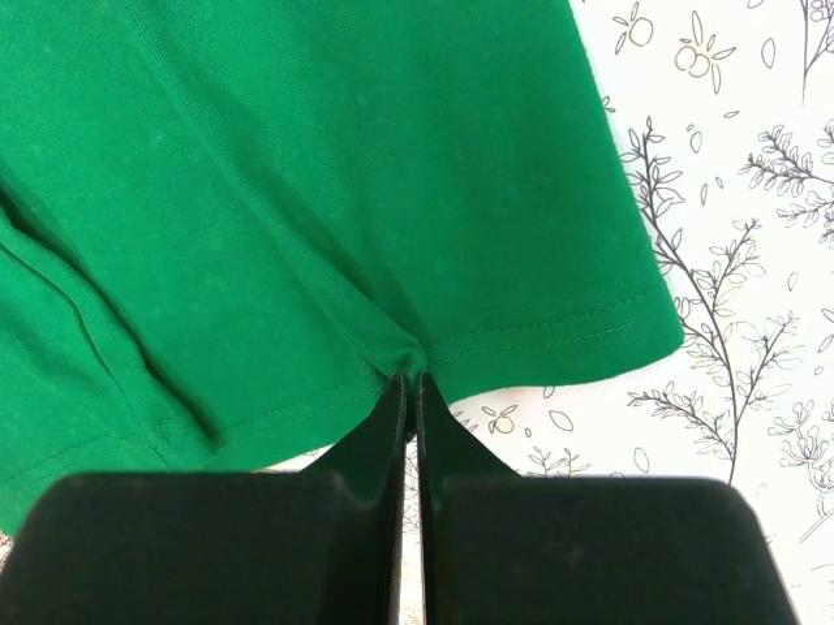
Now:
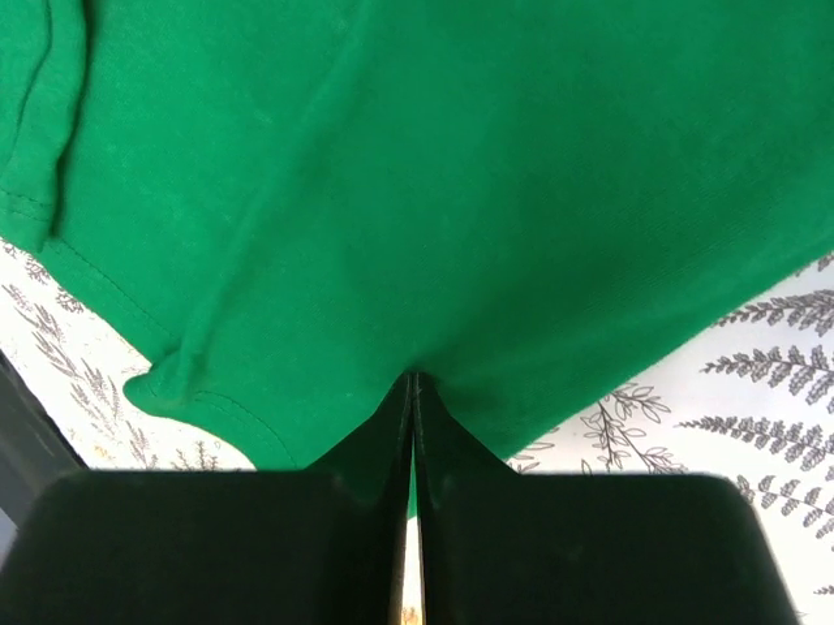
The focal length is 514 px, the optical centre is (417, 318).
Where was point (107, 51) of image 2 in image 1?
out of view
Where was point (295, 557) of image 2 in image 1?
on the gripper
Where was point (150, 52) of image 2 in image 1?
out of view
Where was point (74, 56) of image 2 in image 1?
out of view
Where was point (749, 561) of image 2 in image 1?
on the gripper
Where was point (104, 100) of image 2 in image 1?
out of view
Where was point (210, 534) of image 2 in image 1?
on the gripper
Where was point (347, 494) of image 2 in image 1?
on the gripper
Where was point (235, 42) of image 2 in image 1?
out of view
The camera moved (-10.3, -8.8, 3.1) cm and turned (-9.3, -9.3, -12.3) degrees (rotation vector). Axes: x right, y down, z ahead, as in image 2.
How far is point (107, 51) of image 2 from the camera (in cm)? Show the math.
In image 1: out of view, so can't triangulate
Depth ~ 13.0 cm
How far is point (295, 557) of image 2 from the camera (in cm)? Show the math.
In image 1: it moves with the camera, so can't triangulate
Depth ~ 3.1 cm
